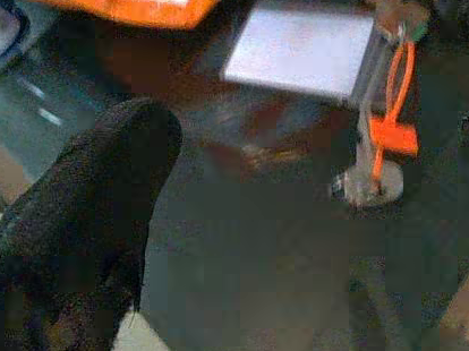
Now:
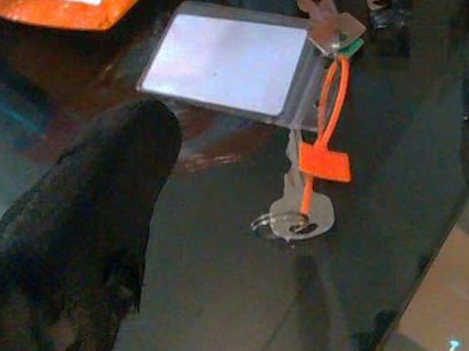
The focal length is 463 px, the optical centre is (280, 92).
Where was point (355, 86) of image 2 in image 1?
[420, 68]
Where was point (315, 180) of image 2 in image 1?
[385, 150]
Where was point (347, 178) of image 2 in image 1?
[415, 150]
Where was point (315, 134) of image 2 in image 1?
[384, 110]
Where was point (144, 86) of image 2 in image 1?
[226, 76]
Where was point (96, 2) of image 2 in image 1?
[183, 1]
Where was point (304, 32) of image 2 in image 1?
[371, 21]
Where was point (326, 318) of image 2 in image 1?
[398, 275]
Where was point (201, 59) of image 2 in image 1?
[276, 49]
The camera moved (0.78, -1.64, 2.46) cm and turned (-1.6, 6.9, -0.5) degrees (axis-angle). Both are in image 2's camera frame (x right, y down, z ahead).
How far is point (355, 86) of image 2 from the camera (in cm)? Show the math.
Same point in image 1: (420, 68)
Lens distortion: small
Without the rotation = (420, 68) rotated by (1.6, -6.9, 0.5) degrees = (361, 57)
Shift in y = 57 − 86 = -29 px
Pixels from centre = 57 − 92 = -35 px
Depth = (focal length × move down − pixels from centre × move ahead) ÷ shift = (463 × (-1.64) − (-35) × 2.46) ÷ (-29) = (-759.32 − (-86.1)) ÷ (-29) = -673.22 ÷ (-29) = 23.2 cm
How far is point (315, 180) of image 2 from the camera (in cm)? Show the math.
Same point in image 1: (385, 150)
Lens distortion: small
Without the rotation = (385, 150) rotated by (1.6, -6.9, 0.5) degrees = (327, 137)
Shift in y = 137 − 180 = -43 px
Pixels from centre = 137 − 92 = 45 px
Depth = (focal length × move down − pixels from centre × move ahead) ÷ shift = (463 × (-1.64) − 45 × 2.46) ÷ (-43) = (-759.32 − 110.7) ÷ (-43) = -870.02 ÷ (-43) = 20.2 cm
